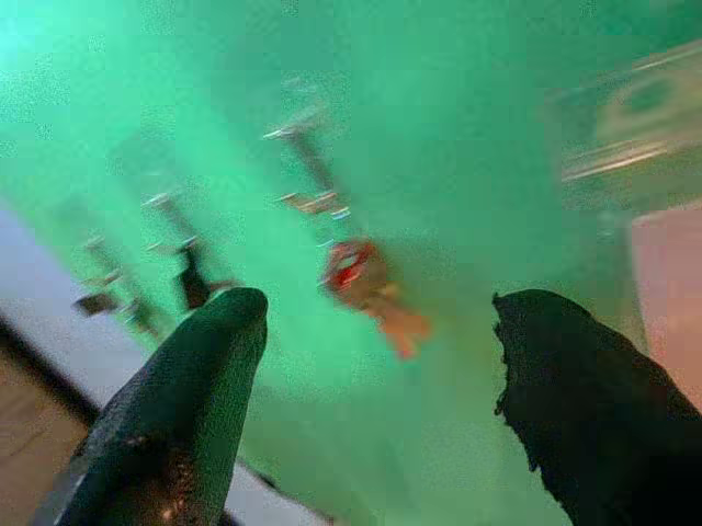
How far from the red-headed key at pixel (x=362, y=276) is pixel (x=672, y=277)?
About 8.0cm.

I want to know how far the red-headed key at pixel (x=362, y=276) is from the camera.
About 14.0cm.

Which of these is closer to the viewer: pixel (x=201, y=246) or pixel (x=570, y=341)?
Pixel (x=570, y=341).

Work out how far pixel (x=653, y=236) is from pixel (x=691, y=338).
About 2.7cm.

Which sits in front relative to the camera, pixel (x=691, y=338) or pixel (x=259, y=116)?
Pixel (x=691, y=338).

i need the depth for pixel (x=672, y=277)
About 9.0cm.

